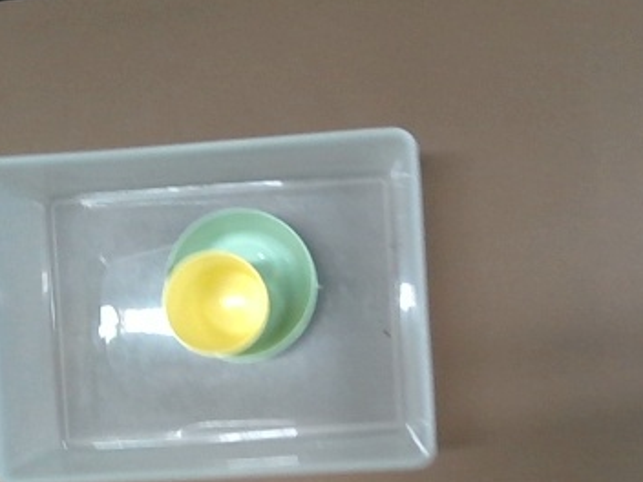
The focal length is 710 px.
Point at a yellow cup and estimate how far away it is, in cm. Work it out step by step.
Position in the image: (214, 293)
Opposite edges: (163, 303), (269, 303)
Size in pixels = 269 - 163 = 106 px
Actual size: about 7.7 cm
Depth = focal length * actual size / size in pixels = 710 * 7.7 / 106 = 51.6 cm
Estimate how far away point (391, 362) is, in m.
0.598
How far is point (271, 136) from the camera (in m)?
0.601
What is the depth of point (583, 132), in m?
0.591
